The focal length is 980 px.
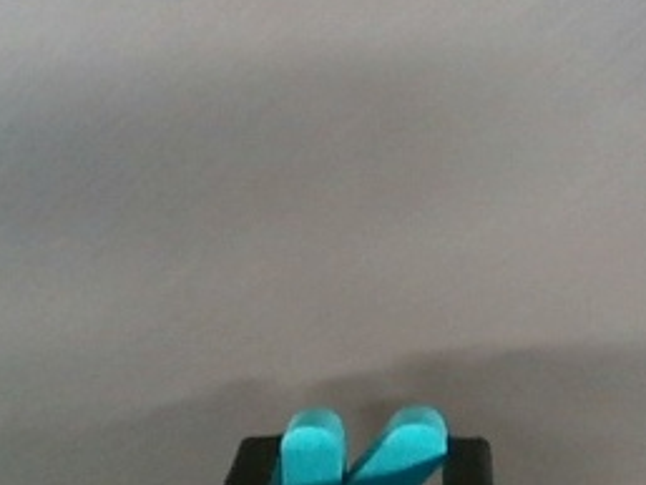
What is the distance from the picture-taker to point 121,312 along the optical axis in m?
0.192

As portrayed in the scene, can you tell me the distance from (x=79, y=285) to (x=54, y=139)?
0.092 ft

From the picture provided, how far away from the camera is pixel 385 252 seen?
183 mm

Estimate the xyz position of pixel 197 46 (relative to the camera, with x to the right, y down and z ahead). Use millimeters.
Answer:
(-23, -36, 180)

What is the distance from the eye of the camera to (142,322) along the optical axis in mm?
192

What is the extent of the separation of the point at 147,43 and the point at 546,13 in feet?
0.242

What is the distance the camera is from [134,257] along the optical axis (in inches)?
7.48

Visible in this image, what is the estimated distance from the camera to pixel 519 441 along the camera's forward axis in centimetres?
18.8

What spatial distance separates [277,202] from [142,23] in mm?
41

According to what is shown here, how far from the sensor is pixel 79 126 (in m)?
0.186

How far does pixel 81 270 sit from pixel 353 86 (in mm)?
62

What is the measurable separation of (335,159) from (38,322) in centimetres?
6.5

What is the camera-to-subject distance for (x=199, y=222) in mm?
187

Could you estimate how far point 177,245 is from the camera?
0.618ft

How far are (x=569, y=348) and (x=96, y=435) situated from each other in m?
0.092

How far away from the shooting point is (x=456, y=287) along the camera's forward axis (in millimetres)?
183

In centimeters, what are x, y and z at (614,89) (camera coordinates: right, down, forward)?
(5.3, -2.8, 17.2)

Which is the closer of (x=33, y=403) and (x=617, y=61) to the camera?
(x=617, y=61)

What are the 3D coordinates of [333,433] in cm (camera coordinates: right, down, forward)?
(0.2, 2.9, 15.2)

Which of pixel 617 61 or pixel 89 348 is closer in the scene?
pixel 617 61
